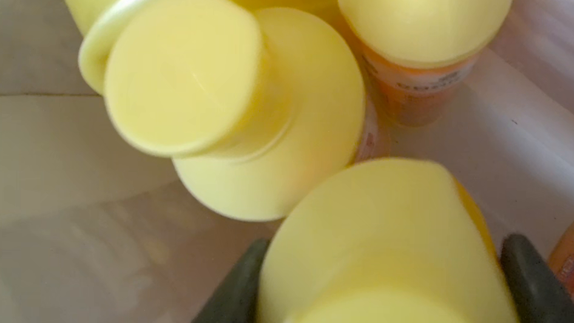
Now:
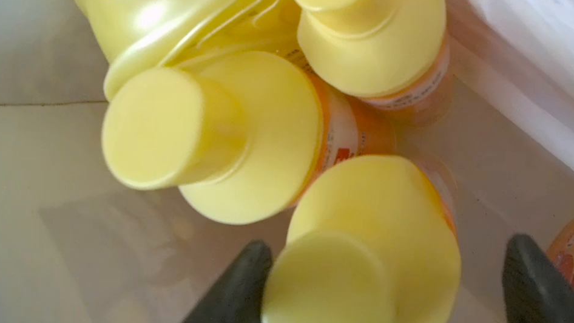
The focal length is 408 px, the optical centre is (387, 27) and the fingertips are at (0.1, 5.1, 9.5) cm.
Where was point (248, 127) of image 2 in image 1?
[292, 91]
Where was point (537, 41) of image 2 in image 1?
out of view
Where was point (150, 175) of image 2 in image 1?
[176, 138]
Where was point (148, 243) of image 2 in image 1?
[120, 270]
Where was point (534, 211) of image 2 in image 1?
[535, 212]
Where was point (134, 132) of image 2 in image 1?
[154, 80]
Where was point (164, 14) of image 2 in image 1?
out of view
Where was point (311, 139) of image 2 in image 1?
[358, 114]
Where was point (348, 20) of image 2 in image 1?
out of view
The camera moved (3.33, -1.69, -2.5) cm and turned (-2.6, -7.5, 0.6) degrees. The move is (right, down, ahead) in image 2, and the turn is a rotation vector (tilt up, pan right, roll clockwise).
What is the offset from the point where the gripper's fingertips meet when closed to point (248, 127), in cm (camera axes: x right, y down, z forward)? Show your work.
Match in image 1: (292, 91)
Lens distortion: small
With the camera's turn undone = (292, 91) rotated by (2.6, 7.5, -0.6) degrees = (348, 72)
Shift in x = 348 - 248 = 100 px
Pixels from centre = 348 - 387 = -39 px
Depth = (focal length * move right - pixels from centre * move ahead) / shift = (408 * 3.33 - (-39) * (-2.5)) / 100 = (1358.64 - 97.5) / 100 = 1261.14 / 100 = 12.6 cm
Right of the camera: about -4.3 cm
Down from the camera: about 2.9 cm
From the fingertips = (right, down, depth) - fingertips = (-4.3, 2.9, 12.6) - (0.1, 5.1, 9.5) = (-4.4, -2.2, 3.1) cm
Between the fingers? no
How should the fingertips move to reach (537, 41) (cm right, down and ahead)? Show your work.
Match in image 1: out of view, so can't triangulate
Depth by eye: about 12.1 cm
Right of the camera = (x - centre x) * depth / focal length = (537 - 387) * 12.1 / 408 = 4.4 cm
Down from the camera = (y - centre y) * depth / focal length = (41 - 27) * 12.1 / 408 = 0.4 cm
From the fingertips = (right, down, depth) - fingertips = (4.4, 0.4, 12.1) - (0.1, 5.1, 9.5) = (4.3, -4.7, 2.6) cm
Between the fingers? no
